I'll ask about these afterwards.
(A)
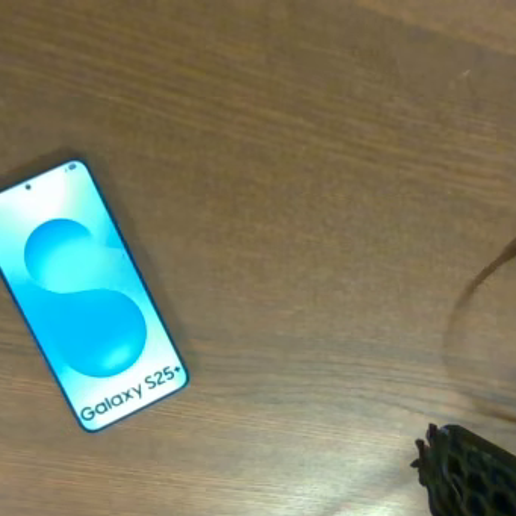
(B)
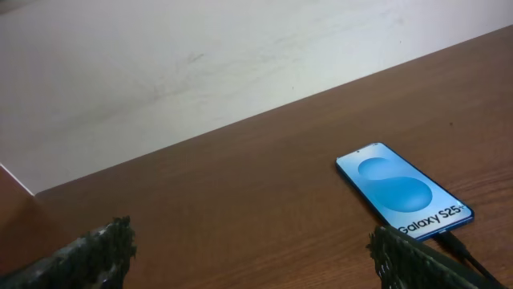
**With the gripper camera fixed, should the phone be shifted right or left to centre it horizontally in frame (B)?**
Left.

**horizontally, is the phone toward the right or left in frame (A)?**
Left.

